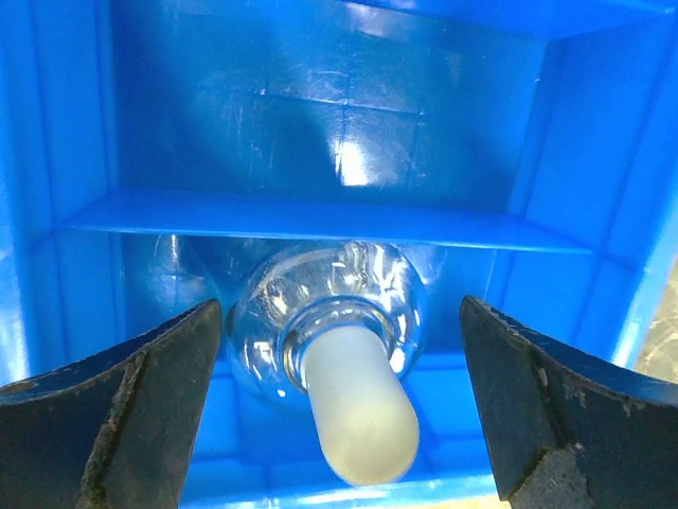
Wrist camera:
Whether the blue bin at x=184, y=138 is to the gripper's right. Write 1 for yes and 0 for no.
0
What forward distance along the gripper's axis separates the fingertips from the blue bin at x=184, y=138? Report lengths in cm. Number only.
5.8
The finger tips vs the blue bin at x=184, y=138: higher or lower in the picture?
lower
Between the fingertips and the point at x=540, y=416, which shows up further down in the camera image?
the point at x=540, y=416
